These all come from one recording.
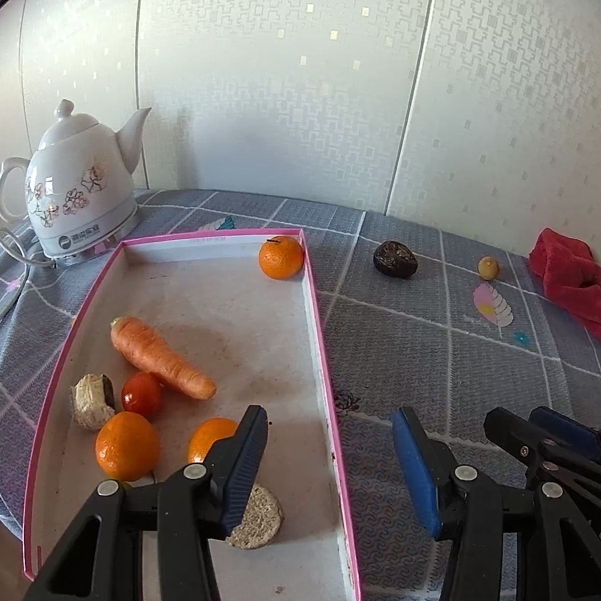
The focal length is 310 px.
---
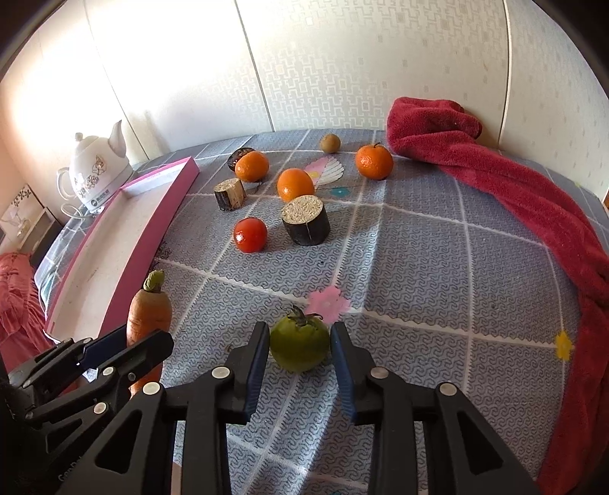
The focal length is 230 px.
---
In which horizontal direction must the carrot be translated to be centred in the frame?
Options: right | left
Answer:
right
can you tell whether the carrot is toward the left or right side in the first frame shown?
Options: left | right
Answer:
left
